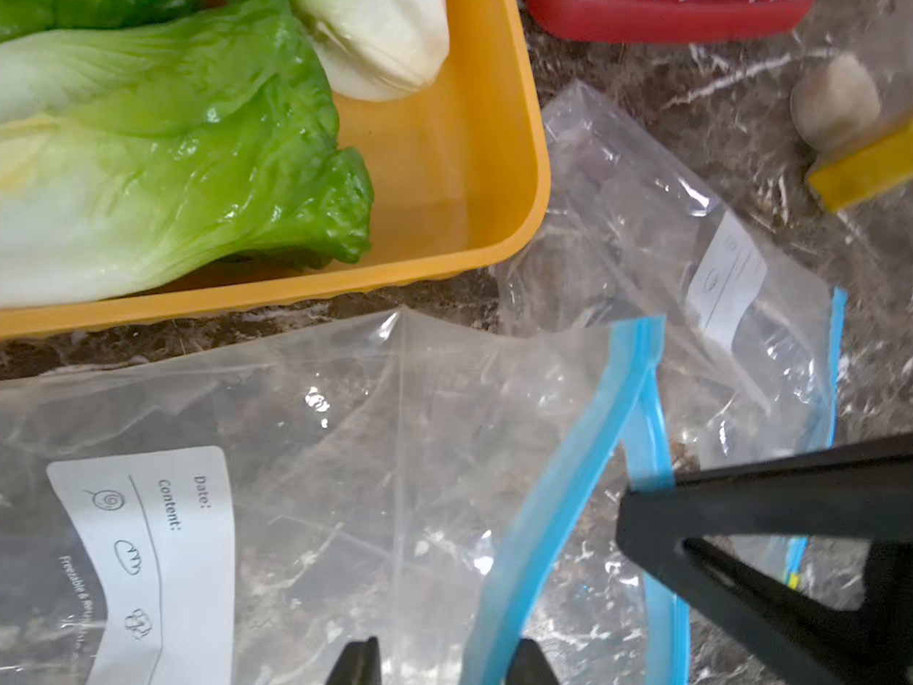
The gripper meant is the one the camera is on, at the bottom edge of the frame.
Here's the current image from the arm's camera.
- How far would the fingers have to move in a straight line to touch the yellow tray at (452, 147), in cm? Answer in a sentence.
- From the end effector fingertips to the yellow tray at (452, 147) it is 29.3 cm.
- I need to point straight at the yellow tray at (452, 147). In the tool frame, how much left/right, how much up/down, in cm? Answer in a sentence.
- The in-plane displacement from the gripper axis to the yellow tray at (452, 147) amounts to 0.9 cm to the right and 7.7 cm up.
